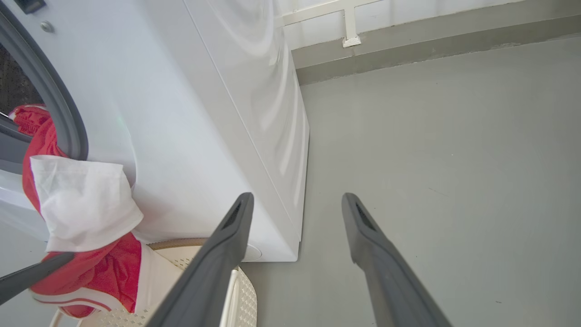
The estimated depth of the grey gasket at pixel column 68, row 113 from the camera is 0.216 meters.
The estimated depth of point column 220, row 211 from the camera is 0.289 meters.
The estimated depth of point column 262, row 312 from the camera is 0.381 meters.
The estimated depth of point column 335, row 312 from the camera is 0.348 meters.
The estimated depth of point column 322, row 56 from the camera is 0.870 meters.
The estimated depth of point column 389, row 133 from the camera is 0.585 meters.
